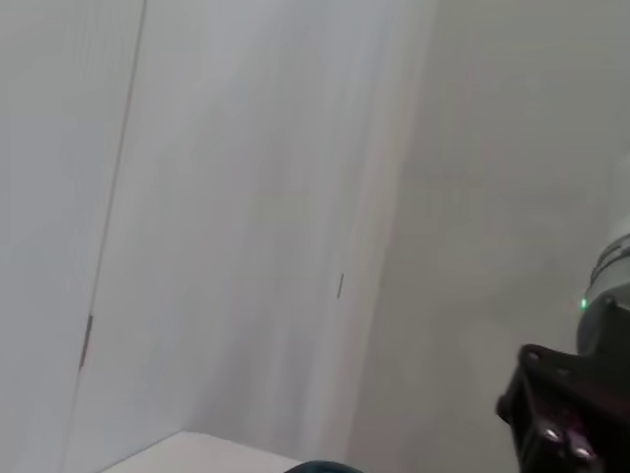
**Question:** Find the depth of the surface at (510, 27). Answer in feet.
**Answer:** 5.2 feet

**Question:** Find the depth of the surface at (411, 82). Answer in feet.
**Answer:** 5.0 feet

**Question:** Find the depth of the surface at (542, 20). Answer in feet.
**Answer:** 5.1 feet

